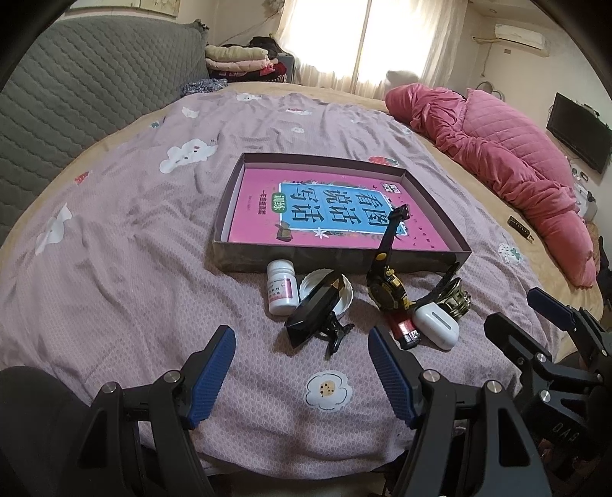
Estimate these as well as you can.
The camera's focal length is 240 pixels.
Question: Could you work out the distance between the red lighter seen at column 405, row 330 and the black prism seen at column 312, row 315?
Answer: Around 9.8 centimetres.

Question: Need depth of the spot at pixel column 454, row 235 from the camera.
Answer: Around 27.5 centimetres.

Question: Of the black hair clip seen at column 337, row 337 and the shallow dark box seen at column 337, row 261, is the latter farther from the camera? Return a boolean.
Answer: True

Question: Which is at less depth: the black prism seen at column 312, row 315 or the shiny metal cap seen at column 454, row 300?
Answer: The black prism.

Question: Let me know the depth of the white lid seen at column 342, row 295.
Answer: Around 21.2 centimetres.

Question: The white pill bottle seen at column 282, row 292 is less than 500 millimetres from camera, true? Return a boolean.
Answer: True

